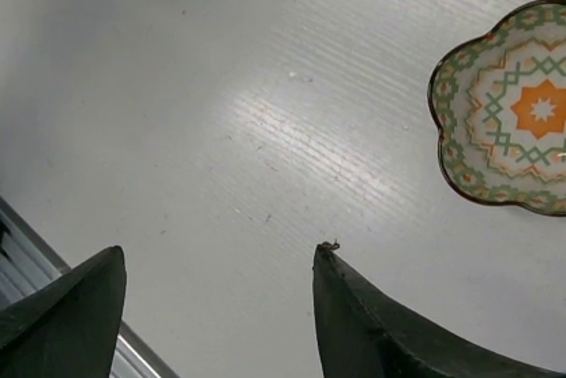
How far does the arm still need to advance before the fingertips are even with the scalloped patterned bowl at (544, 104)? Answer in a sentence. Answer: Depth-wise, along the approach, the scalloped patterned bowl at (544, 104) lies in front of the fingers by 13.3cm.
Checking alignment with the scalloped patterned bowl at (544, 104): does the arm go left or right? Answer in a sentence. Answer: To line up with the scalloped patterned bowl at (544, 104), the gripper must shift right.
